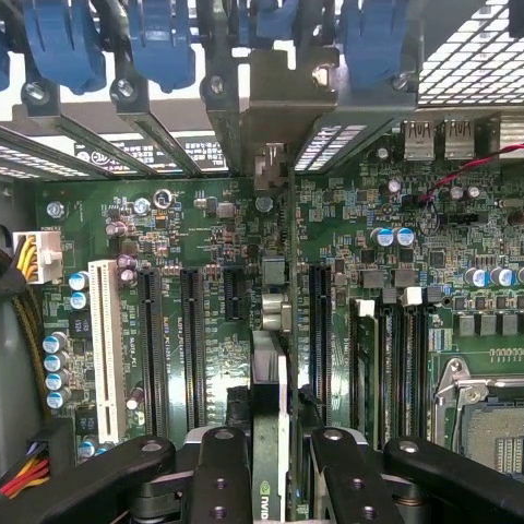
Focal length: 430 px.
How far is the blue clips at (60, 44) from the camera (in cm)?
8.3
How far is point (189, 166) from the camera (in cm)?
18.1
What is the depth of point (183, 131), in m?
0.12
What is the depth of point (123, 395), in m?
0.21
